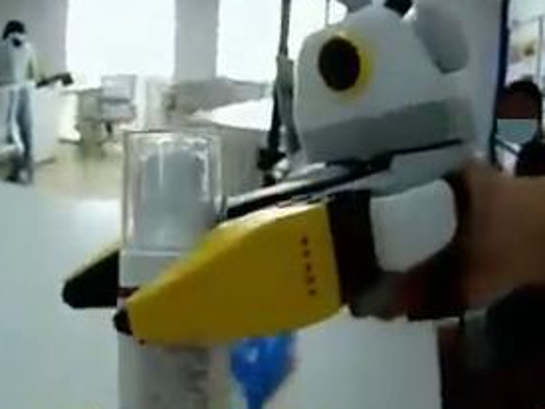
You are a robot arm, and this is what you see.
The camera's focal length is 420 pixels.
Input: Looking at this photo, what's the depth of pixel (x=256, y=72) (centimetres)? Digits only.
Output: 453.5
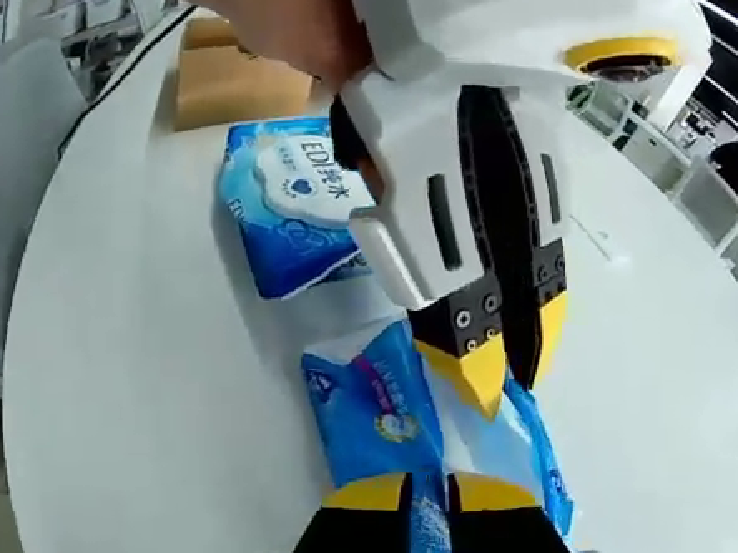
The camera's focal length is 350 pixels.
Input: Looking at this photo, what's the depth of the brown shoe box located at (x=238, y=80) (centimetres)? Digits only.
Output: 31.3
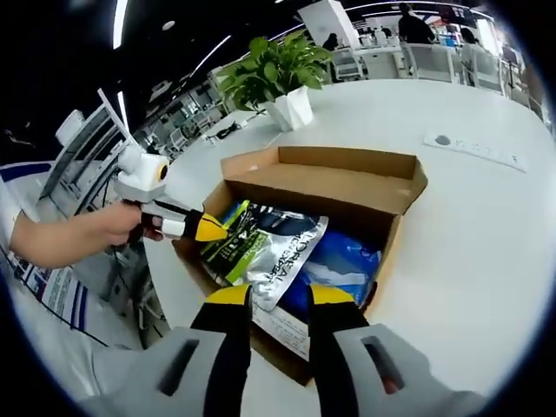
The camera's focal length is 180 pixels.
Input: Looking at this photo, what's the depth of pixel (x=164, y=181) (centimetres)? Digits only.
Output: 24.3
